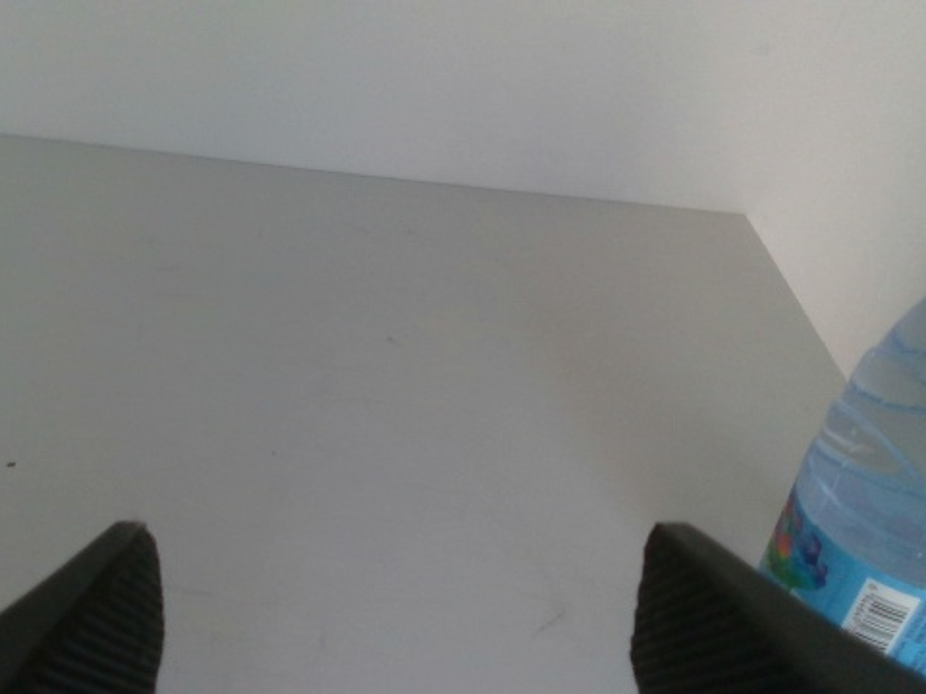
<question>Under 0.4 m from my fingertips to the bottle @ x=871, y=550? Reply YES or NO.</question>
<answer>YES</answer>
